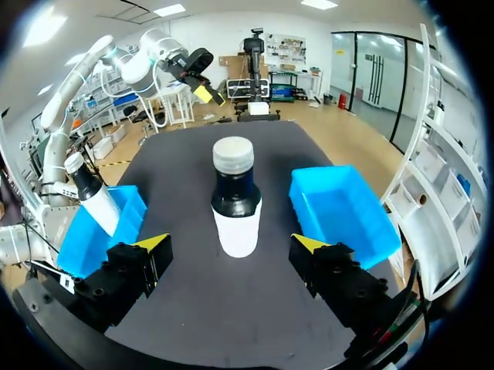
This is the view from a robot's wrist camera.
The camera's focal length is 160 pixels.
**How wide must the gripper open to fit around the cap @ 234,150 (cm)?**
About 3.8 cm, judging by the image.

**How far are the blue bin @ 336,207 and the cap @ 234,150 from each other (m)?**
My estimate is 0.292 m.

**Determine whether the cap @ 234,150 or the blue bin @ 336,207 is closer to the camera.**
That's the cap.

